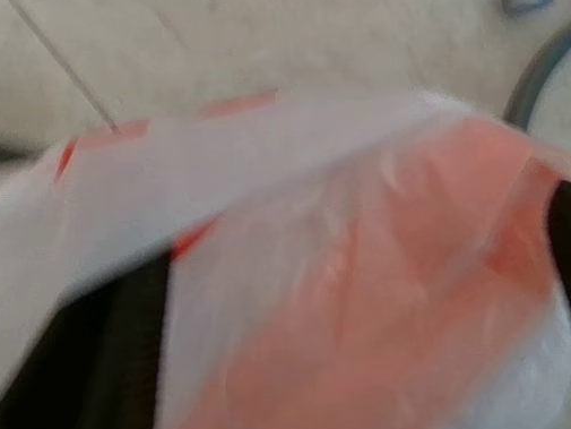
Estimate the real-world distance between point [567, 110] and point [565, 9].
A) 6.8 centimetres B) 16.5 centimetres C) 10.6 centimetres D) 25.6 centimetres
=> A
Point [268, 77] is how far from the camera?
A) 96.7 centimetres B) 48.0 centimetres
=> B
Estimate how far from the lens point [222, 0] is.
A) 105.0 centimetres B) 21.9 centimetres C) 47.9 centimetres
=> C
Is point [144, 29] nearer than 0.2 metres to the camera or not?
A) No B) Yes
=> A
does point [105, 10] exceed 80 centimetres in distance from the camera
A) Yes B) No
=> B
